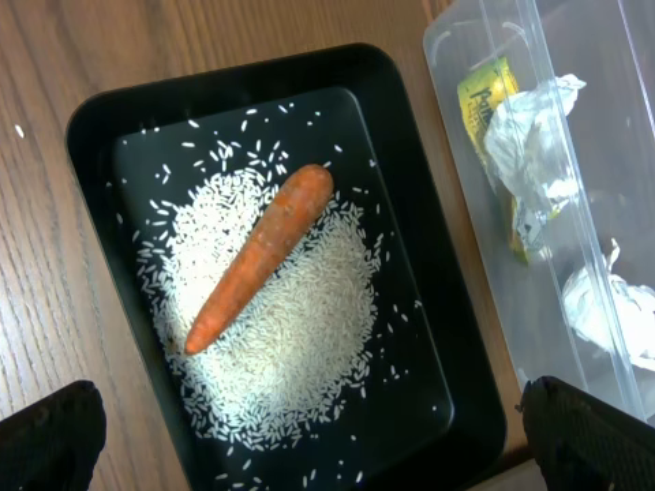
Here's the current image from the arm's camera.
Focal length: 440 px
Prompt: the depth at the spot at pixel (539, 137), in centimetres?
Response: around 25.9 cm

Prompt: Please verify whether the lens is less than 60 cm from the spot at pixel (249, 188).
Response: yes

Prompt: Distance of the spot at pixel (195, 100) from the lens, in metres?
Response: around 0.245 m

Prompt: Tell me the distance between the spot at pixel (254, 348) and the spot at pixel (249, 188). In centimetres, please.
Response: around 9.6 cm

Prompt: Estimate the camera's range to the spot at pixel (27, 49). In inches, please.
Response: around 9.0 in

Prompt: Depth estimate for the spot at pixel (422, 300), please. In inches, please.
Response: around 12.1 in

